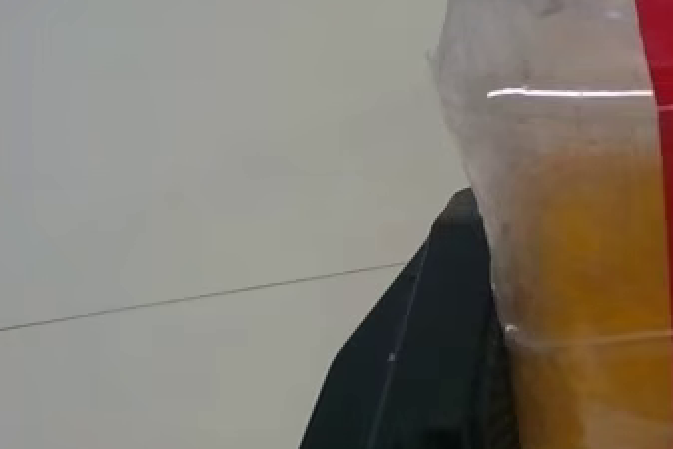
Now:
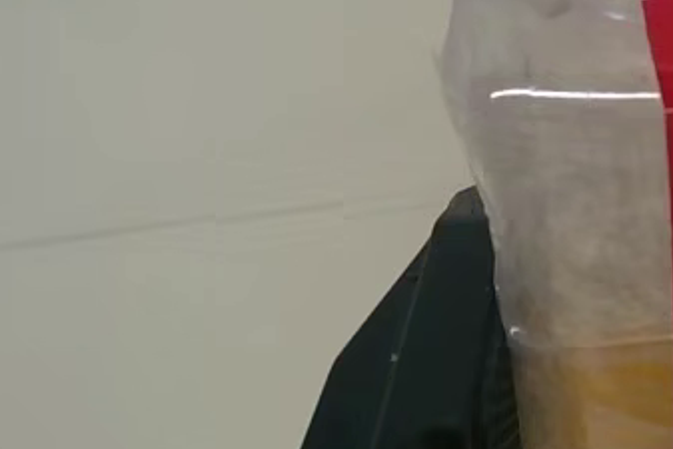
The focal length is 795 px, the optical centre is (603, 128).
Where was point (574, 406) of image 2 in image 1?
moved
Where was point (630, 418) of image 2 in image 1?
moved
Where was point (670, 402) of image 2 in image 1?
moved
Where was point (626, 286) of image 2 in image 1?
moved
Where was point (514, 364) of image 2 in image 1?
on the gripper
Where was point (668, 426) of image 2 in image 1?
moved
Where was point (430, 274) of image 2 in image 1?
on the gripper
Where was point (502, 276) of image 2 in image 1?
on the gripper
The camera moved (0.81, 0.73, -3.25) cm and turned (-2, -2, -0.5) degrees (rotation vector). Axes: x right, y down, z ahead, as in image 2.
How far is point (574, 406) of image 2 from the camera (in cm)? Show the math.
In image 1: it moved, so can't triangulate
Depth ≈ 6.6 cm
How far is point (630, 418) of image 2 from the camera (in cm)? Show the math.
In image 1: it moved, so can't triangulate
Depth ≈ 6.5 cm
